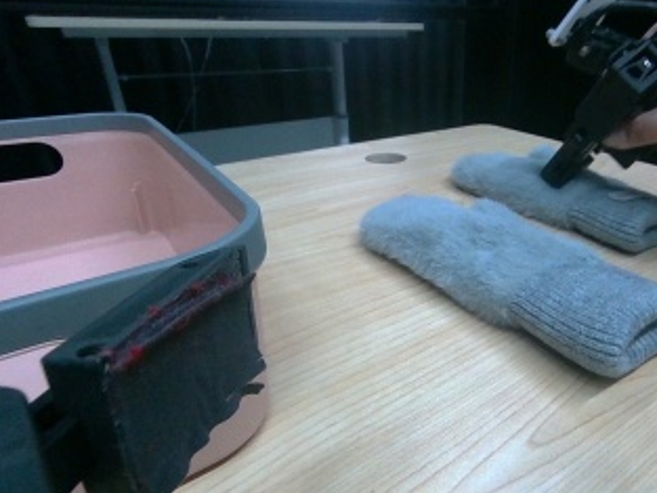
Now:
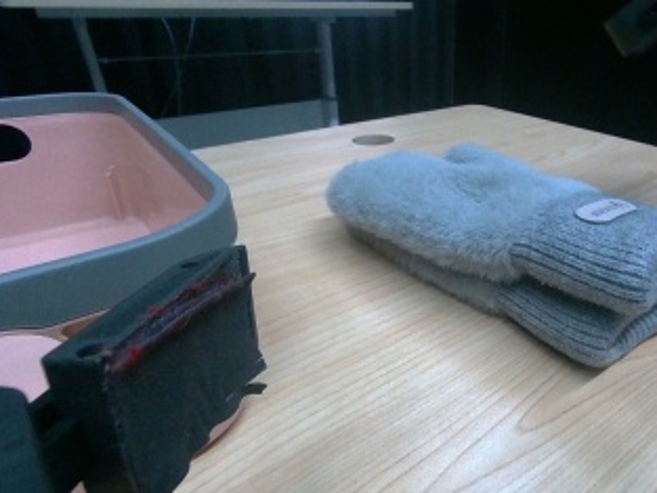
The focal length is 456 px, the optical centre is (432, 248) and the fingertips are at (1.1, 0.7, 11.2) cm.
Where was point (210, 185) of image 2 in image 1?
[242, 205]
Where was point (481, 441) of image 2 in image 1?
[495, 455]
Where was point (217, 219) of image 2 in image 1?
[248, 239]
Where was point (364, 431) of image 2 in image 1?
[380, 443]
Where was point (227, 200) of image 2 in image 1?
[258, 220]
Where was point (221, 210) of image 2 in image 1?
[252, 231]
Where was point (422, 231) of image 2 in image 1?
[438, 267]
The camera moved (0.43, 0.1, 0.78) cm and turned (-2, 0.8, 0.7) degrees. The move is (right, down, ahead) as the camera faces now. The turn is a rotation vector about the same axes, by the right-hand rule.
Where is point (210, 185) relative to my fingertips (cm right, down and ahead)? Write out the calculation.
Same point in image 1: (242, 205)
Lens distortion: small
Corrected for the turn = (242, 205) rotated by (2, -0.8, -0.7) degrees = (233, 191)
Disparity in x = 233 − 210 = 23 px
Pixels from centre = 233 − 432 = -199 px
Depth = (focal length × move right − pixels from centre × move ahead) ÷ disparity = (456 × 0.43 − (-199) × 0.78) ÷ 23 = (196.08 − (-155.22)) ÷ 23 = 351.3 ÷ 23 = 15.3 cm
Right of the camera = (x − centre x) × depth ÷ focal length = (210 − 432) × 15.3 ÷ 456 = -7.4 cm
Down from the camera = (y − centre y) × depth ÷ focal length = (185 − 248) × 15.3 ÷ 456 = -2.1 cm
Offset = (right, down, depth) − fingertips = (-7.4, -2.1, 15.3) − (1.1, 0.7, 11.2) = (-8.5, -2.8, 4.1) cm
Would the fingertips close on that exact spot? no
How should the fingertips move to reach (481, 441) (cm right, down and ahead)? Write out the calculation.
Same point in image 1: (495, 455)
Lens distortion: small
Corrected for the turn = (495, 455) rotated by (2, -0.8, -0.7) degrees = (490, 435)
Disparity in x = 490 − 481 = 9 px, too small to triangulate
Depth by eye ≈ 17.1 cm
Right of the camera = (x − centre x) × depth ÷ focal length = (481 − 432) × 17.1 ÷ 456 = 1.8 cm
Down from the camera = (y − centre y) × depth ÷ focal length = (441 − 248) × 17.1 ÷ 456 = 7.2 cm
Offset = (right, down, depth) − fingertips = (1.8, 7.2, 17.1) − (1.1, 0.7, 11.2) = (0.7, 6.5, 5.9) cm
Would the fingertips close on that exact spot? no
